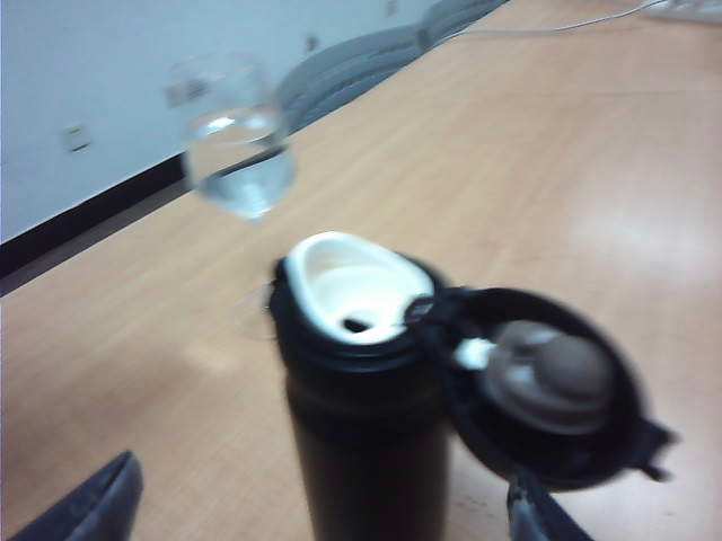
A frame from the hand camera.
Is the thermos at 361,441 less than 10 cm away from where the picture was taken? nope
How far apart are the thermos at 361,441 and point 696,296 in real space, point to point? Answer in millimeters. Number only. 413
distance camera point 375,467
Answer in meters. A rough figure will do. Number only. 0.17
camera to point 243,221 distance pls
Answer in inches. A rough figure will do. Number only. 24
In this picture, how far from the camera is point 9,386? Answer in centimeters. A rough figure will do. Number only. 41
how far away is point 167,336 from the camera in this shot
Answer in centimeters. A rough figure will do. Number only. 45
